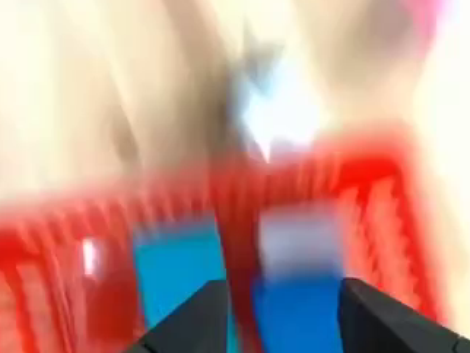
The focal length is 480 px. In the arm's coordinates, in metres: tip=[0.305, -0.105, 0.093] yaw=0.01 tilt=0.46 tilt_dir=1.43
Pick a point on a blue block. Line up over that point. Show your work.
Blue block: pixel (297, 299)
Spot straight below the gripper: (259, 288)
Error right in the picture ≈ 0.015 m
Error up in the picture ≈ -0.005 m
Picture right, in the arm's axes = (cos(yaw), sin(yaw)) = (cos(0.01), sin(0.01)) = (1.000, 0.010)
Picture up, in the arm's axes = (-sin(yaw), cos(yaw)) = (-0.010, 1.000)
Move = error right × picture right + error up × picture up = 0.015 × (1.000, 0.010) + (-0.005) × (-0.010, 1.000) = (0.015, -0.005) m
New position = tip + move = (0.305, -0.105) + (0.015, -0.005) = (0.320, -0.110) m
Length of the move = √(0.015² + (-0.005)²) = 0.016 m
Lined up before the move (within 0.02 m)? 0.016 < 0.02, so yes
